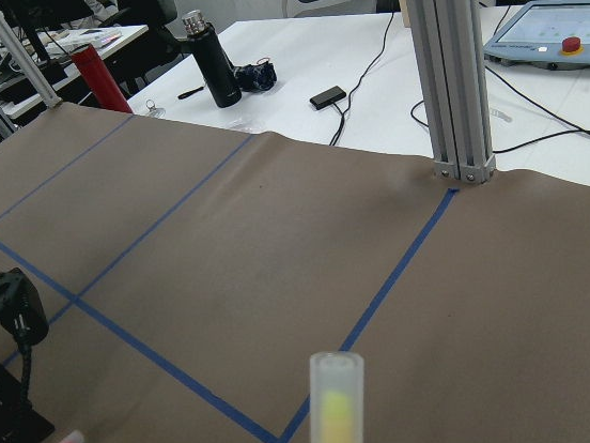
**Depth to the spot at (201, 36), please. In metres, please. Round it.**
1.14 metres

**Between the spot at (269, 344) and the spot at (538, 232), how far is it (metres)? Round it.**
0.30 metres

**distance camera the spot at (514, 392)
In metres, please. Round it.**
0.40 metres

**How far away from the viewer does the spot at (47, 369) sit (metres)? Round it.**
0.61 metres

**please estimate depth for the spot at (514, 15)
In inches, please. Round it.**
41 inches

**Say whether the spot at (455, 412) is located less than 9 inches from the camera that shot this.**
no

